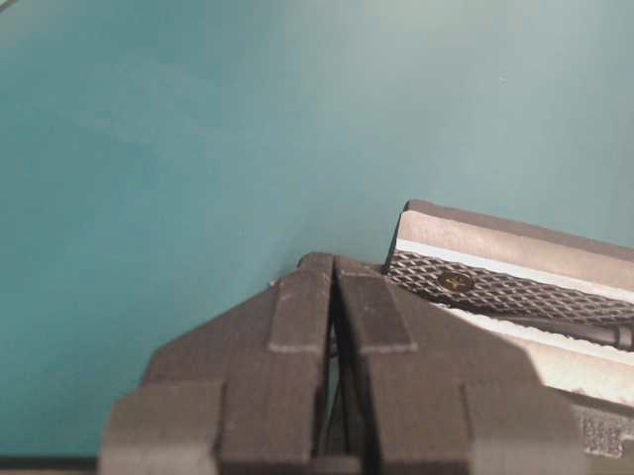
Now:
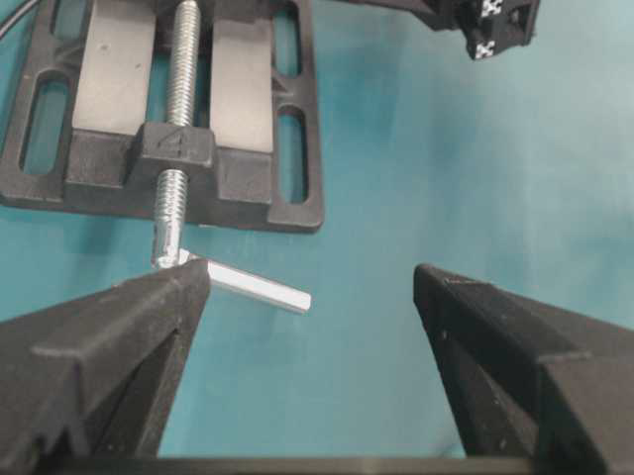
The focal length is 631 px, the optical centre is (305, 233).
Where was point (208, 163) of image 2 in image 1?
out of view
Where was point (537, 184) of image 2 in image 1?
out of view
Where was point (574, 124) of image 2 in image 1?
out of view
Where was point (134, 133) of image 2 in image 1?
out of view
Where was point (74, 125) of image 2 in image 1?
out of view
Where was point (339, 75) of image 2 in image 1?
out of view
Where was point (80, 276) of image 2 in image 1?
out of view
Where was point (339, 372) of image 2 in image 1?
out of view
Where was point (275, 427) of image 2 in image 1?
out of view
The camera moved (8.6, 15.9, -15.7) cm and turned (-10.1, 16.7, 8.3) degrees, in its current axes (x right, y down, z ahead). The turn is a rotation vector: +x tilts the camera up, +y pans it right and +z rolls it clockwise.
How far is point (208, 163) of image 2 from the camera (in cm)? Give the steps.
Match in image 1: out of view, so can't triangulate
Depth ~ 29.2 cm
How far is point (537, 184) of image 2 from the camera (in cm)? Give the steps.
Match in image 1: out of view, so can't triangulate
Depth ~ 40.5 cm
